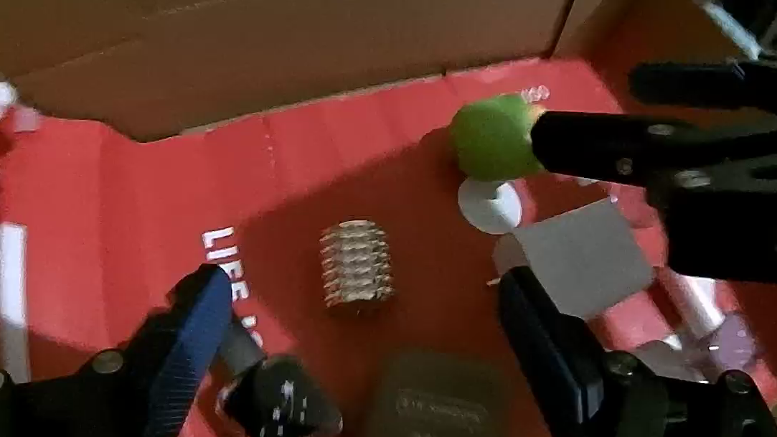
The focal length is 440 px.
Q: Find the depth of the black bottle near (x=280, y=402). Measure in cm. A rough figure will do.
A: 12
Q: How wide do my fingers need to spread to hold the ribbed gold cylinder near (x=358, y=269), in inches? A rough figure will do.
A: 1
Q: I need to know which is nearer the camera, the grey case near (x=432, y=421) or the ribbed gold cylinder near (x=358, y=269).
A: grey case
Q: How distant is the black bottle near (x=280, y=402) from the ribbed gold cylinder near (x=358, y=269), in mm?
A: 53
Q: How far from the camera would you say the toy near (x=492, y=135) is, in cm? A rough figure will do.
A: 18
